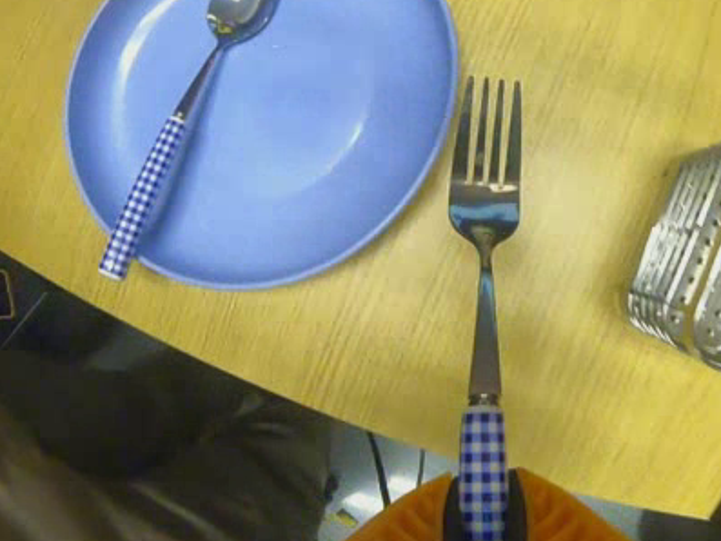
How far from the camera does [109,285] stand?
0.306 meters

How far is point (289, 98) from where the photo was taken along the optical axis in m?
0.283

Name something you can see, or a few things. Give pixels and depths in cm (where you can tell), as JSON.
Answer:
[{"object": "spoon", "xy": [189, 108], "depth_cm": 27.5}, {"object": "blue plate", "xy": [331, 111], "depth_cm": 28.0}, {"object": "fork", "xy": [485, 191]}]

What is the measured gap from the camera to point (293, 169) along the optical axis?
0.283m

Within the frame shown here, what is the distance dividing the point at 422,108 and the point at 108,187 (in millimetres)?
163

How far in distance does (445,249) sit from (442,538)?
7.39 inches

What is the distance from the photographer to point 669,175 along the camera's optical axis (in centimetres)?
26.3

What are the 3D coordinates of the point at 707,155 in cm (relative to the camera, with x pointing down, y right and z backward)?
(-6.1, 15.7, -23.5)

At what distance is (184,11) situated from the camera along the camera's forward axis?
284mm

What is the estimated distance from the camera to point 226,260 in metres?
0.273

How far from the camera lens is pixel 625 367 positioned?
272mm

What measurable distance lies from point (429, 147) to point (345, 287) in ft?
0.283

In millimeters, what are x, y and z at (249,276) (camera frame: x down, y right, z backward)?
(4, -50, -265)

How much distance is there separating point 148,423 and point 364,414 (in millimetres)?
237

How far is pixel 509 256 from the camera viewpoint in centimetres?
27.7
